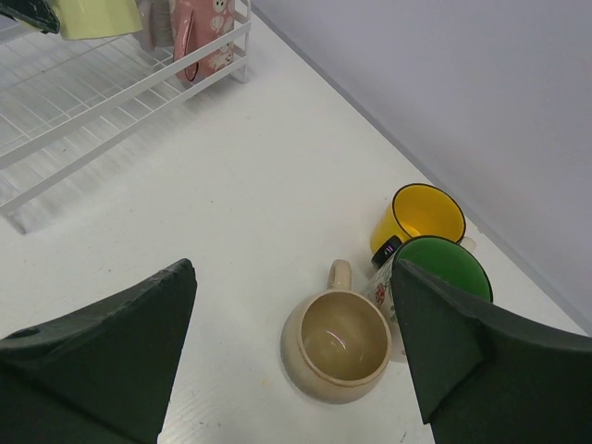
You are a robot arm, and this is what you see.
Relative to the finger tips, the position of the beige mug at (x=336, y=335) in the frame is lower.
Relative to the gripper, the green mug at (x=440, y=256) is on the right.
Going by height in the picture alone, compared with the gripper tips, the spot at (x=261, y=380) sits lower.
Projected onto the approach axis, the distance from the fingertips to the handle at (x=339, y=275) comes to 11.0 cm.
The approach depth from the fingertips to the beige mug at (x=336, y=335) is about 7.3 cm.
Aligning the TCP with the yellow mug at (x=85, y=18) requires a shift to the left.
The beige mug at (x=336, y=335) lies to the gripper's right.
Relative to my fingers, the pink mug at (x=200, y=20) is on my left.
